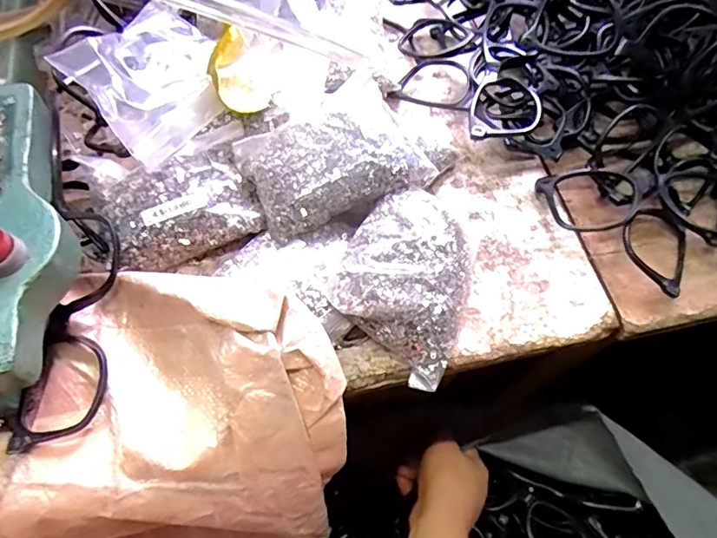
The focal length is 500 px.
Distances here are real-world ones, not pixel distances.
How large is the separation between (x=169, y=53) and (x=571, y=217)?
1.001 feet

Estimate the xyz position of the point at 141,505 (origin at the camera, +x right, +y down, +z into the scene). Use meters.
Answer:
(-0.114, 0.124, 0.264)

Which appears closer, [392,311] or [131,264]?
[392,311]

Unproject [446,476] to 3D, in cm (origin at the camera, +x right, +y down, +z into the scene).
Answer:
(7.3, 17.2, 41.5)

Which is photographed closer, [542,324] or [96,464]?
[96,464]

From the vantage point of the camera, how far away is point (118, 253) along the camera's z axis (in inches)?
12.35

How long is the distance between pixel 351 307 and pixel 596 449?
1.152 ft

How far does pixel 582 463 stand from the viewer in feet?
1.590

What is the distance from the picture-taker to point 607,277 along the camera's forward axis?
0.336 meters

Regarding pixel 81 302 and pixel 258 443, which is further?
pixel 81 302

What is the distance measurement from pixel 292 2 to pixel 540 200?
22.5 centimetres

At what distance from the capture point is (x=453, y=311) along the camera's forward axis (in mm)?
295

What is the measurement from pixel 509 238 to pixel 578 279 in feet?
0.171

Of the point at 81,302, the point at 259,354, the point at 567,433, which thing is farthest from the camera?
the point at 567,433

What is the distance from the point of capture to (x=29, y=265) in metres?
0.252

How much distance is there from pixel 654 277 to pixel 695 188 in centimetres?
9.9

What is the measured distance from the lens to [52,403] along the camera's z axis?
0.278 meters

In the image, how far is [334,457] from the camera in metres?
0.291

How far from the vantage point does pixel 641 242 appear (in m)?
0.353

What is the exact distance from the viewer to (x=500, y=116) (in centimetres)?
37.4

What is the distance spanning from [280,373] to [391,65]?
275 millimetres

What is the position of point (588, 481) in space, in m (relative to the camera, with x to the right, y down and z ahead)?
(0.216, 0.200, 0.472)

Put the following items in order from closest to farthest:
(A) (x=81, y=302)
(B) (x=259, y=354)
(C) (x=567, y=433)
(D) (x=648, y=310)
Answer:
(B) (x=259, y=354), (A) (x=81, y=302), (D) (x=648, y=310), (C) (x=567, y=433)
